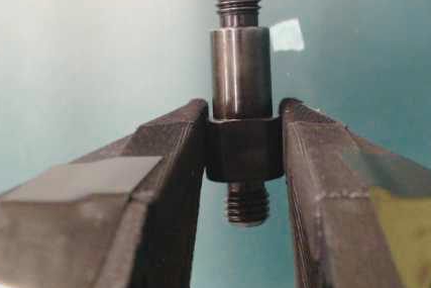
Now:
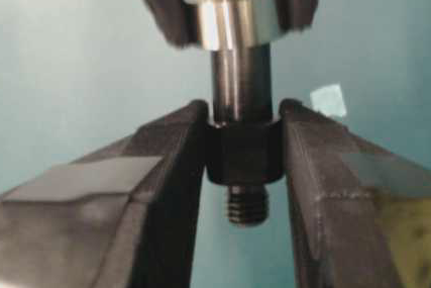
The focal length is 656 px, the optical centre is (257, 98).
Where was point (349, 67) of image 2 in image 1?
[308, 1]
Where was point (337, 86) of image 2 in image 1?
[296, 21]
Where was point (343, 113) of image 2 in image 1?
[301, 48]
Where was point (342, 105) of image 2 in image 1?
[301, 40]
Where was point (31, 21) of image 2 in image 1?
out of view
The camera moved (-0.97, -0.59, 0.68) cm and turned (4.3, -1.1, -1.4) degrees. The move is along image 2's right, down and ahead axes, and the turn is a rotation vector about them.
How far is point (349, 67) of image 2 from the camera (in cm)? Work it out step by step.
Same point in image 1: (308, 1)
Lens distortion: small
Without the rotation = (308, 1) rotated by (-4.3, 1.1, 1.4) degrees = (322, 52)
Shift in x = 322 - 349 = -27 px
Pixels from centre = 322 - 257 = 65 px
Depth = (focal length * move right - pixels from centre * move ahead) / shift = (656 * (-0.97) - 65 * 0.68) / (-27) = (-636.32 - 44.2) / (-27) = -680.52 / (-27) = 25.2 cm
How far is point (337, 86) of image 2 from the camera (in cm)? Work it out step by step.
Same point in image 1: (296, 21)
Lens distortion: small
Without the rotation = (296, 21) rotated by (-4.3, 1.1, 1.4) degrees = (310, 72)
Shift in x = 310 - 337 = -27 px
Pixels from centre = 310 - 257 = 53 px
Depth = (focal length * move right - pixels from centre * move ahead) / shift = (656 * (-0.97) - 53 * 0.68) / (-27) = (-636.32 - 36.04) / (-27) = -672.36 / (-27) = 24.9 cm
